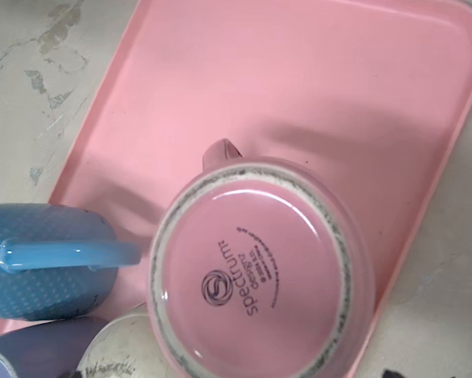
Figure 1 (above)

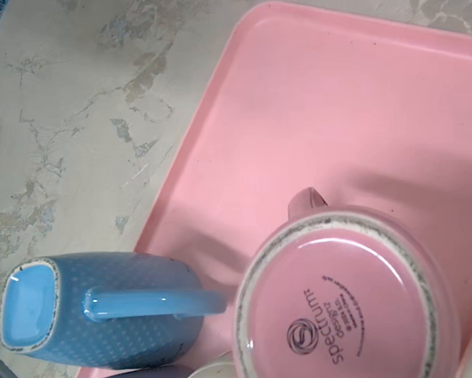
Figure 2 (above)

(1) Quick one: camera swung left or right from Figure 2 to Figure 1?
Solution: Right.
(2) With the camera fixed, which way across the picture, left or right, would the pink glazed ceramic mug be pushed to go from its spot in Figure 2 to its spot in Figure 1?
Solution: Left.
